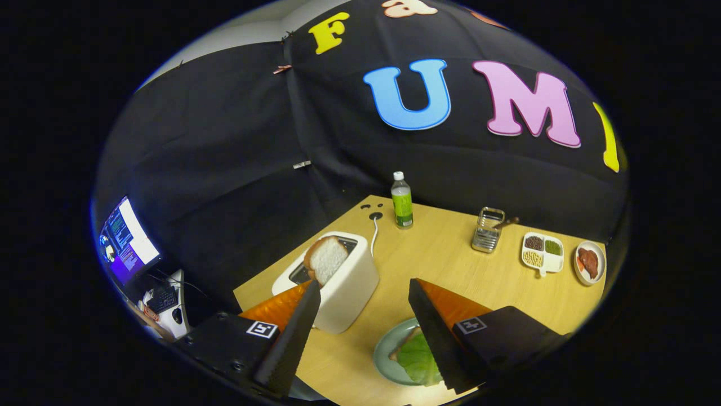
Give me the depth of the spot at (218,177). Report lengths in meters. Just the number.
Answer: 0.636
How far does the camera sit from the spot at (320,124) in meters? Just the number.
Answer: 0.850
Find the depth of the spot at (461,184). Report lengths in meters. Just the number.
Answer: 0.598
